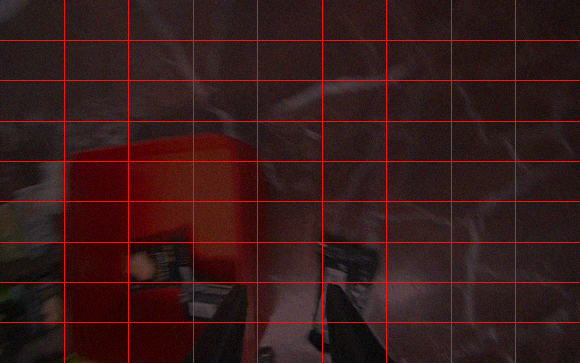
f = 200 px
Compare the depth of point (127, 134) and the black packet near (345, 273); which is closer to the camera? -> The black packet near (345, 273)
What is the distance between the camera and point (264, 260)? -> 19.7 centimetres
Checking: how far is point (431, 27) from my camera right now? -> 17.8 centimetres
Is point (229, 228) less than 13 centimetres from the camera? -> Nope
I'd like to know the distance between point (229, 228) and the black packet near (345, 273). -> 12.1 centimetres
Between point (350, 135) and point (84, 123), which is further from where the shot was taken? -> Point (84, 123)
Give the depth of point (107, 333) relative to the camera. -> 21.4 centimetres
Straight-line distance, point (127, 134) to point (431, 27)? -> 34.3 centimetres
